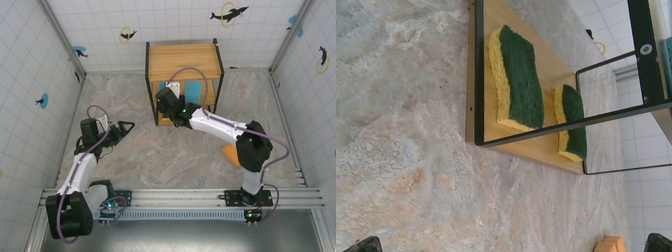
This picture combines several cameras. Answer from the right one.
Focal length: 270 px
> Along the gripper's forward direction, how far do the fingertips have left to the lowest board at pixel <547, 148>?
0.281 m
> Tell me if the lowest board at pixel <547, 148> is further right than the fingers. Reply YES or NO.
YES
